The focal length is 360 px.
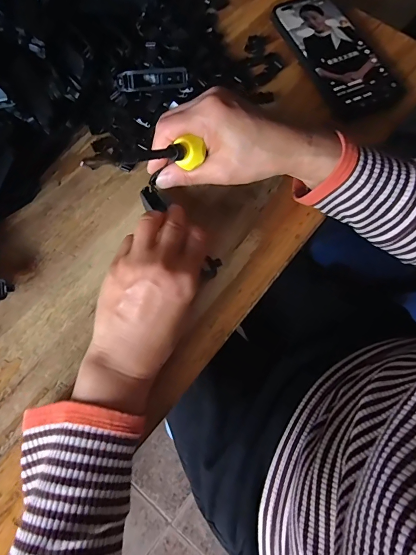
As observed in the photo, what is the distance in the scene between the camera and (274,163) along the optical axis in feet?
0.882

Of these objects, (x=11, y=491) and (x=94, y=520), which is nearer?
(x=94, y=520)

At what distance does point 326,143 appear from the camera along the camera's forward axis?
0.279 meters

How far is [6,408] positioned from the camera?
264 mm

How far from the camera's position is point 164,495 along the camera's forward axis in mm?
929

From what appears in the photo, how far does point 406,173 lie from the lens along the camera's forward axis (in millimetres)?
308

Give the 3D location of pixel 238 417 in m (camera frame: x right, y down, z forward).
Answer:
(0.030, 0.150, 0.408)

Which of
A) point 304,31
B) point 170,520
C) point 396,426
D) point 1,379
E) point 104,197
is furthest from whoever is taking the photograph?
point 170,520

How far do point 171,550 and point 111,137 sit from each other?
37.63 inches

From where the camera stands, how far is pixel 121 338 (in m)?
0.239

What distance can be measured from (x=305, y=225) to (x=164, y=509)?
0.861 metres

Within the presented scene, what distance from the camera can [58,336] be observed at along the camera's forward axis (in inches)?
11.23

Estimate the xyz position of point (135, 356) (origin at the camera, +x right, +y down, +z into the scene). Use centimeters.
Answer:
(-4.9, 5.2, 23.9)

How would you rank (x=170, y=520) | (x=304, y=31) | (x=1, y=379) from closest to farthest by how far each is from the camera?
1. (x=1, y=379)
2. (x=304, y=31)
3. (x=170, y=520)

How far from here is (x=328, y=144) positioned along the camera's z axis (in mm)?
279

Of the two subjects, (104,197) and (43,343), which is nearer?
(43,343)

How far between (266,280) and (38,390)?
0.208 metres

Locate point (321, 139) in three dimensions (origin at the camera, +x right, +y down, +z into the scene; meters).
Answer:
(0.084, -0.105, 0.278)

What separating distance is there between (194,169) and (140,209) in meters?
0.074

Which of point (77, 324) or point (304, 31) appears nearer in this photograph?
point (77, 324)

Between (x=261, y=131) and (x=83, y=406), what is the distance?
0.727ft

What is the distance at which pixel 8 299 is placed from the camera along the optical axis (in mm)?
288

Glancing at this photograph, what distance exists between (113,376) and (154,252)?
8.6 centimetres
